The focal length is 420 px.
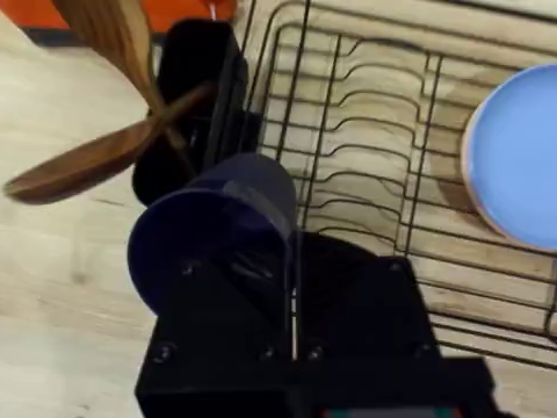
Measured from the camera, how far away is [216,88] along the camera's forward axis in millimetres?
369

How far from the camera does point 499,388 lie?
1.448ft

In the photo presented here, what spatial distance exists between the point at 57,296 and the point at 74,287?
0.02m

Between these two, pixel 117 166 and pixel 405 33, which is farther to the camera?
pixel 405 33

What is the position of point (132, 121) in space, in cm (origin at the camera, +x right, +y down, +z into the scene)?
(-15.7, -9.5, 46.0)

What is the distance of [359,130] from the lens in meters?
0.46

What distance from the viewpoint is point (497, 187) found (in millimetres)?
422

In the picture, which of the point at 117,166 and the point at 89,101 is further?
the point at 89,101

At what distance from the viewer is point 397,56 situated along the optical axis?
0.46 metres

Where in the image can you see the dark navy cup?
(215, 232)

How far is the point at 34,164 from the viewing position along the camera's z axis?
0.46 meters

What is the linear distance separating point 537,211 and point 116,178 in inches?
17.14

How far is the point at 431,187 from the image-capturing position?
1.487ft

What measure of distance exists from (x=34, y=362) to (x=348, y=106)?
0.43 metres

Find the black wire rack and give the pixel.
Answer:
(376, 105)

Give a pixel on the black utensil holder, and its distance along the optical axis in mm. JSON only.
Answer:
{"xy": [196, 56], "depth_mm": 386}

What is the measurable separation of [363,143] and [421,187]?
0.08m

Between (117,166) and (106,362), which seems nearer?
(117,166)

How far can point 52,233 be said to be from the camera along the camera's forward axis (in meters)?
0.45

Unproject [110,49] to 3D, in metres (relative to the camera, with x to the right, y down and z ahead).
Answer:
(-0.116, -0.110, 0.294)
